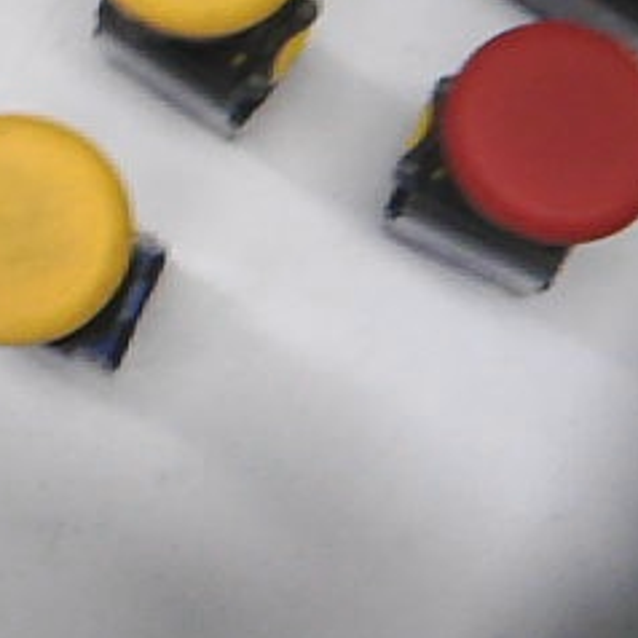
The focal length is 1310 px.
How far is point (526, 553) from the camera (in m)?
0.274
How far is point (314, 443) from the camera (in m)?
0.275
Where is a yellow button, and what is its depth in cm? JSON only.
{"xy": [9, 221], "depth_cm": 20.6}
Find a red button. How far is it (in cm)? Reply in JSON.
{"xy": [553, 113], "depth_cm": 21.6}
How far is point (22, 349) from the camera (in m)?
0.274
